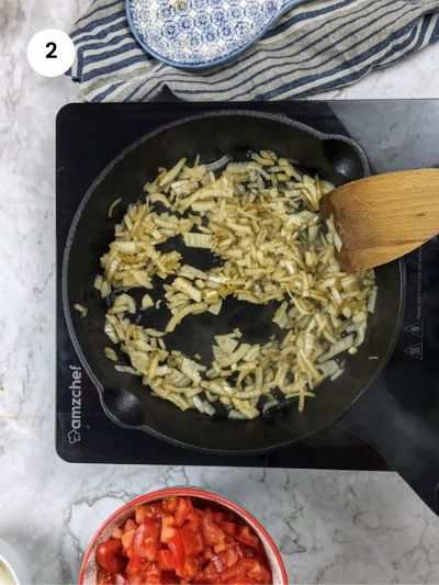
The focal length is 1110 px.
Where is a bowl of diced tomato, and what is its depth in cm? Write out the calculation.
Position in the image: (182, 544)
Edge pixels: (90, 544), (274, 544)
Apparent size = 274 - 90 = 184 px
True size ~ 13.8 cm
Depth = focal length * true size / apparent size = 1110 * 13.8 / 184 = 83.2 cm
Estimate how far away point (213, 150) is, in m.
0.858
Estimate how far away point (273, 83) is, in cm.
86.8
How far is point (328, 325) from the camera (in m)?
0.843
